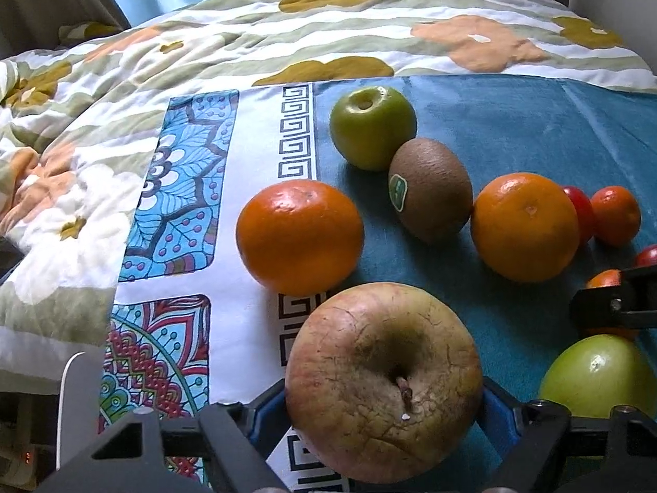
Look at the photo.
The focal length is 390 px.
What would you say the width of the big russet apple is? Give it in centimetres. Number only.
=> 6.6
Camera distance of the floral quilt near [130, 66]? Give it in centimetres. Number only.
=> 65.9
